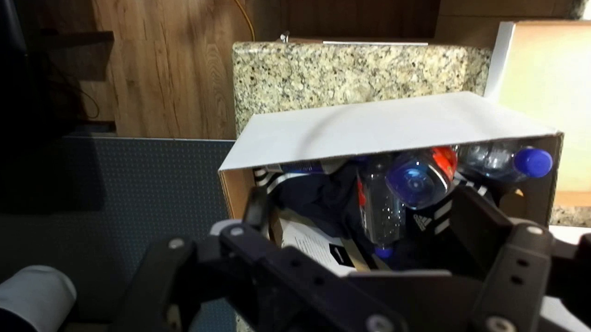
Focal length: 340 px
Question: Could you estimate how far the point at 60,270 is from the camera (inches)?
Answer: 75.1

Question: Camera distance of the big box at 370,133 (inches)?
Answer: 17.3

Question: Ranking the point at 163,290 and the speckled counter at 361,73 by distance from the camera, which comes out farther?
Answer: speckled counter at 361,73

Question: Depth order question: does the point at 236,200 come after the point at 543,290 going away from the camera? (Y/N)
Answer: Y

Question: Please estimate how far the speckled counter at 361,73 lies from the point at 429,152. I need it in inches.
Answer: 10.2

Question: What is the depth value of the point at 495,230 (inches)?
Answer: 5.0

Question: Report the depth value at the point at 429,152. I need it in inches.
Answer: 15.4

